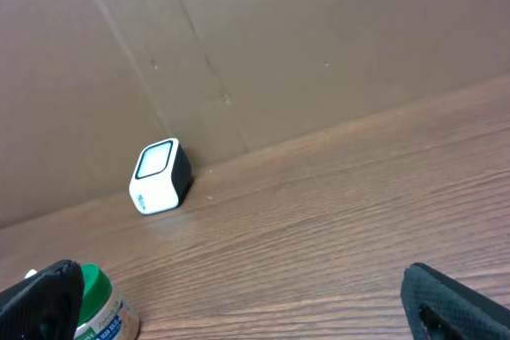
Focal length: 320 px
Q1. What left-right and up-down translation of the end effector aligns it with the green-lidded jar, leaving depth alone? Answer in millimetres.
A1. 139 mm to the left / 200 mm down

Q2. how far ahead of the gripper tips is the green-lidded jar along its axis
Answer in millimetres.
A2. 145 mm

